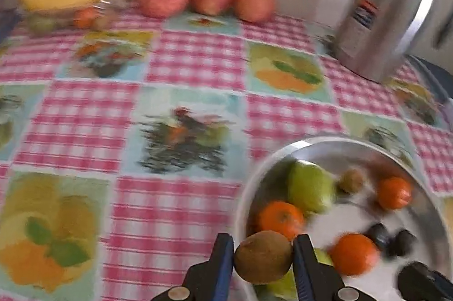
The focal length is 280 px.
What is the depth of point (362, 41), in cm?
38.2
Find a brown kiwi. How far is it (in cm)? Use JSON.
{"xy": [262, 256], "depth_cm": 11.3}
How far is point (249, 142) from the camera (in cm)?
28.5
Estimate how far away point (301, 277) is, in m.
0.10
